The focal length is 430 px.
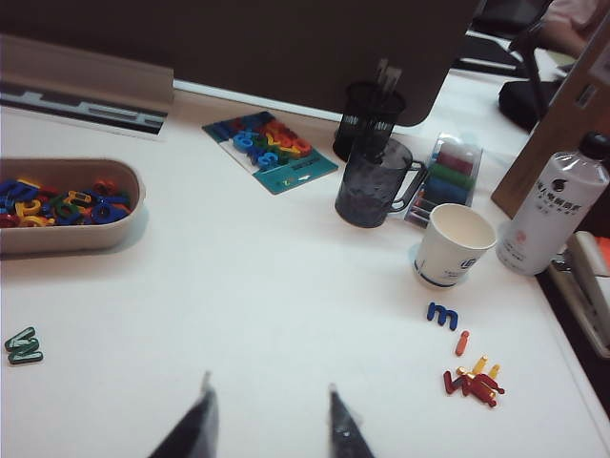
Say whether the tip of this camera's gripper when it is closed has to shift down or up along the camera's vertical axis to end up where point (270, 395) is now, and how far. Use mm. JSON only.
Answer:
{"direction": "down", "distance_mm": 110}

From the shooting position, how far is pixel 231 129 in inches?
26.05

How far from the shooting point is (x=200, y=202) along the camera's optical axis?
54.0cm

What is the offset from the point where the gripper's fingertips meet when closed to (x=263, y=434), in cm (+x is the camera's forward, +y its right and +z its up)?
(26.2, -3.0, -13.3)

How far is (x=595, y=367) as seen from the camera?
1.585ft

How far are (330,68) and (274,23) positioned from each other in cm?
10.6

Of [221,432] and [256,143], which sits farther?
[256,143]

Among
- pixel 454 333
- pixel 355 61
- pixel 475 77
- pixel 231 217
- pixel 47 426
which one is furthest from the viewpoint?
pixel 475 77

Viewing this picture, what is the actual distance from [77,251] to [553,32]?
156.4cm

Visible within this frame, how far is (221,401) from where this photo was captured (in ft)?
1.215

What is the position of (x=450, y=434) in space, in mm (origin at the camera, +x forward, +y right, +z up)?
(392, 126, -186)

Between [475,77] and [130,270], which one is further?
[475,77]

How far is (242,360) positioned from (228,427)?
0.202 feet

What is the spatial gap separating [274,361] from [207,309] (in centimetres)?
8.5

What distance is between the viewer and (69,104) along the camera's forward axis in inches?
24.77

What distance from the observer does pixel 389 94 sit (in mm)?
660

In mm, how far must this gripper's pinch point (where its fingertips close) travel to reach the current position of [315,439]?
303

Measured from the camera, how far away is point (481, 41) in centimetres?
121.0

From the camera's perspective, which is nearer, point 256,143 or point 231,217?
point 231,217

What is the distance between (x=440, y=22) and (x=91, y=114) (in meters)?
0.519

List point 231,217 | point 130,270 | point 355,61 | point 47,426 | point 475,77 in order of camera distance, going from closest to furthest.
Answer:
point 47,426 < point 130,270 < point 231,217 < point 355,61 < point 475,77

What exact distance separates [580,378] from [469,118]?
1.865 feet

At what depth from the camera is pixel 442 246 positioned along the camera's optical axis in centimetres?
46.9

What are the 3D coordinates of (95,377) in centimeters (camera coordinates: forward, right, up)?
(36.3, -17.9, -12.5)

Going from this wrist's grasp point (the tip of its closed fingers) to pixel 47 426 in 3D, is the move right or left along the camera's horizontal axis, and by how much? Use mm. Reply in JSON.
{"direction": "left", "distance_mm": 190}

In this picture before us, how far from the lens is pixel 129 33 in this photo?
2.129 ft

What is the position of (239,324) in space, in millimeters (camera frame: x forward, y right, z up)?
(427, -70, -96)
